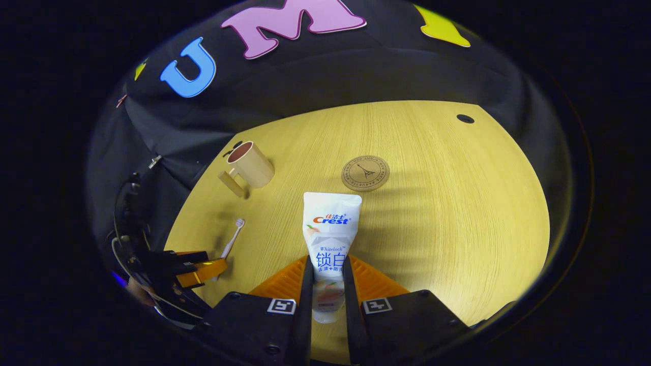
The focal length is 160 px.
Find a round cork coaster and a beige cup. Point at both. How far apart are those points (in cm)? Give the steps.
Round cork coaster: pixel (364, 173), depth ~ 31.8 cm
Beige cup: pixel (249, 163), depth ~ 34.0 cm
Gap in the image plane ~ 25.2 cm
Depth gap = 34.0 - 31.8 = 2.2 cm
Distance = sqrt(gap in the image plane**2 + depth gap**2) = sqrt(25.2**2 + 2.2**2) = 25.3 cm
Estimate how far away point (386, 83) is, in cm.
39.0
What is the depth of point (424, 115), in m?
0.379
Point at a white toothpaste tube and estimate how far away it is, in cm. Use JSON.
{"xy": [331, 209], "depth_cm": 12.8}
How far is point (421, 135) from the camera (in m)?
0.335
